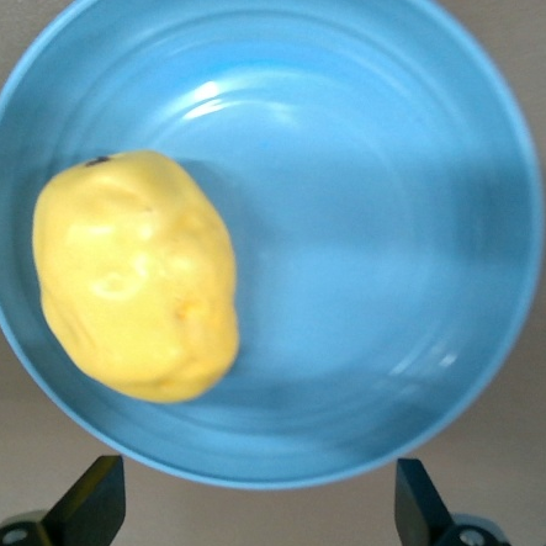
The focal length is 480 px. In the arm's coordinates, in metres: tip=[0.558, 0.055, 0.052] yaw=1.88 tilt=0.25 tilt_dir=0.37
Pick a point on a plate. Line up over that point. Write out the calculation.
Plate: at (491, 308)
Spot straight below the gripper: (268, 390)
Offset right in the image ~ 0.091 m
Offset up in the image ~ 0.041 m
Image right, in the arm's axes = (cos(yaw), sin(yaw)) = (cos(1.88), sin(1.88)) = (-0.304, 0.953)
Image up, in the arm's axes = (-sin(yaw), cos(yaw)) = (-0.953, -0.304)
Move = offset right * image right + offset up * image up = 0.091 * (-0.304, 0.953) + 0.041 * (-0.953, -0.304) = (-0.067, 0.074) m
New position = tip + move = (0.558, 0.055) + (-0.067, 0.074) = (0.491, 0.129) m
Distance to move = sqrt((-0.067)**2 + 0.074**2) = 0.100 m
Lined up to begin with (within 0.02 m)? 0.100 >= 0.02, so no
